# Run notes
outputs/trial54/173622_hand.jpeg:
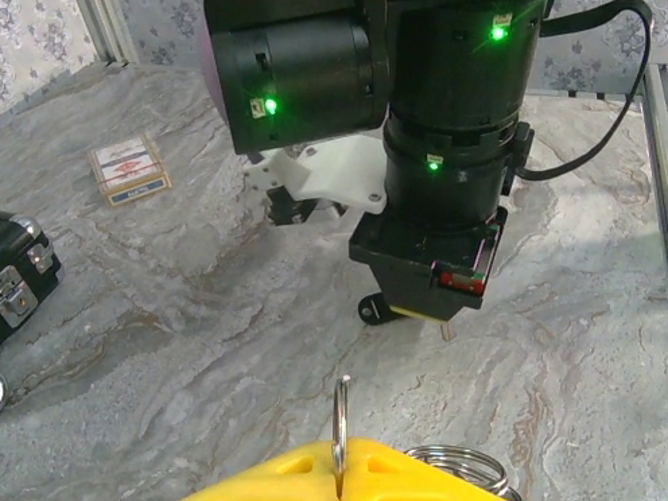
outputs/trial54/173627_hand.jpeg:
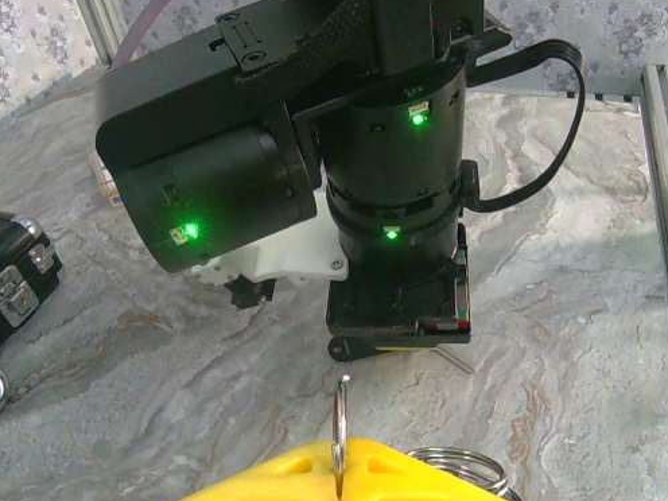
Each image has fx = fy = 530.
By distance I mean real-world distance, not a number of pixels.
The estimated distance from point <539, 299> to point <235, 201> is 26.3 centimeters.
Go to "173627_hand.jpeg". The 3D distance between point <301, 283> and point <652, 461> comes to 24.4 centimeters.
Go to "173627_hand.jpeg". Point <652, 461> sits 27.4 centimeters from the camera.
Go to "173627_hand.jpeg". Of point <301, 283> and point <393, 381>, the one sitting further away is point <301, 283>.
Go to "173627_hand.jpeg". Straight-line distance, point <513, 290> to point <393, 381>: 11.5 centimeters.
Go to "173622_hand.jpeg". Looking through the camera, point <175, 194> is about 49.0 centimeters away.
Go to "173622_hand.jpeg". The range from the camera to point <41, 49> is 70.8 centimeters.
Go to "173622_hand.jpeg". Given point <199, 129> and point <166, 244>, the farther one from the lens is point <199, 129>.
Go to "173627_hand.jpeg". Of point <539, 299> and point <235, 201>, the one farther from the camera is point <539, 299>.
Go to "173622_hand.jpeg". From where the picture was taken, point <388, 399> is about 31.6 centimeters away.
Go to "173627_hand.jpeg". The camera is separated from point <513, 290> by 37.3 centimeters.
